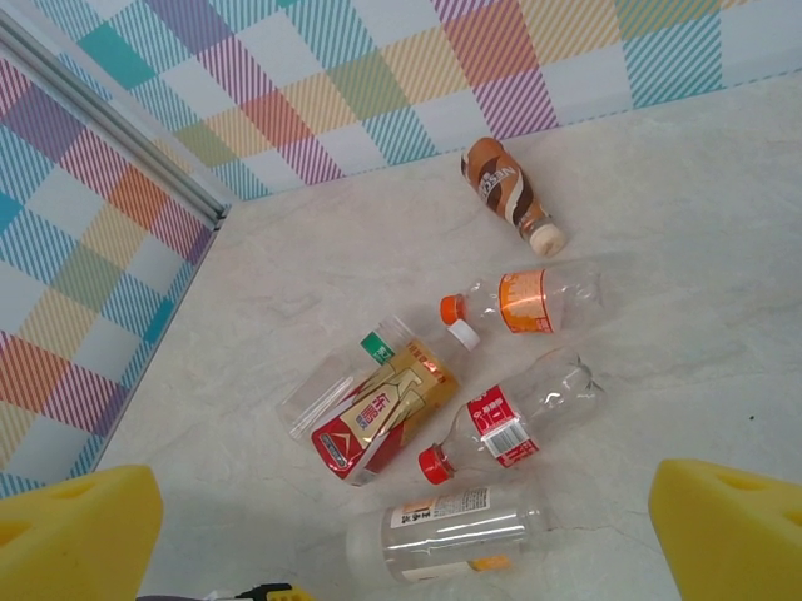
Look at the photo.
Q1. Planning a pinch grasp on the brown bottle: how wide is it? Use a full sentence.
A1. In reality, the brown bottle is 46 millimeters wide.

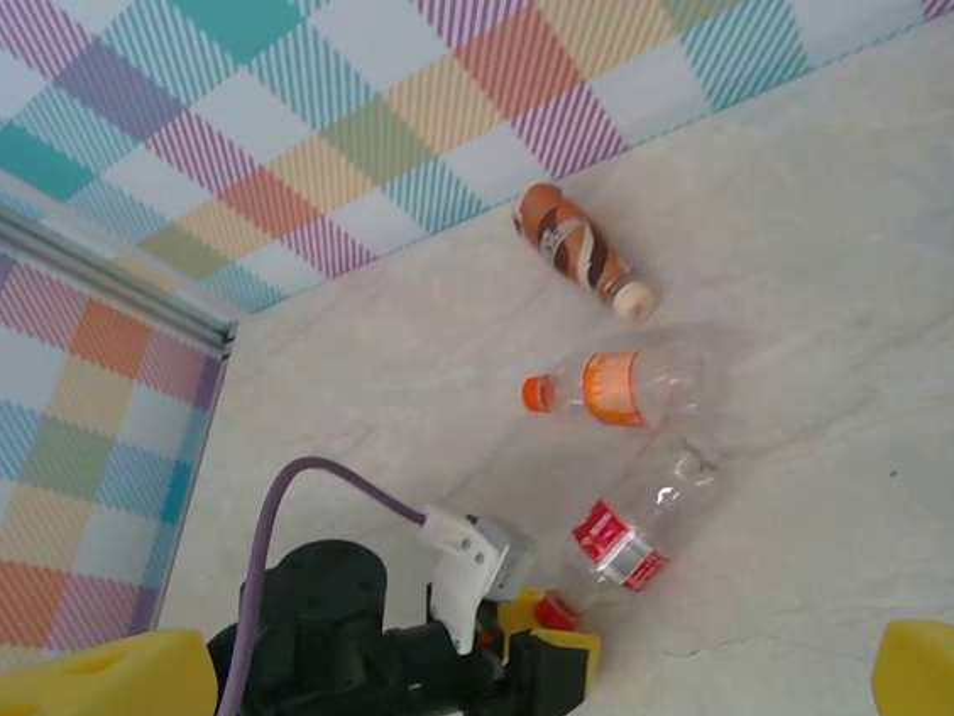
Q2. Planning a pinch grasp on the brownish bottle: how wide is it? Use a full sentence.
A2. In reality, the brownish bottle is 47 millimeters wide.

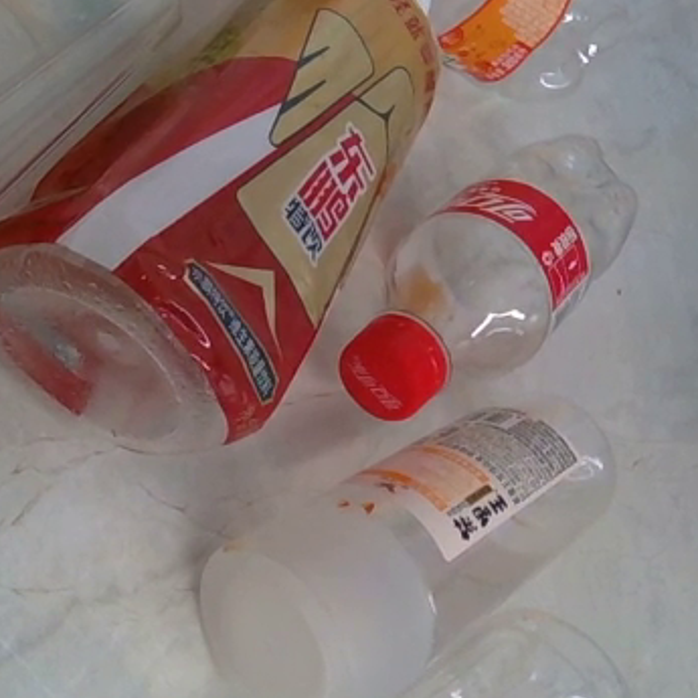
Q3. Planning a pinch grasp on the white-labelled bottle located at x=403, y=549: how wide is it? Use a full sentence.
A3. In reality, the white-labelled bottle located at x=403, y=549 is 52 millimeters wide.

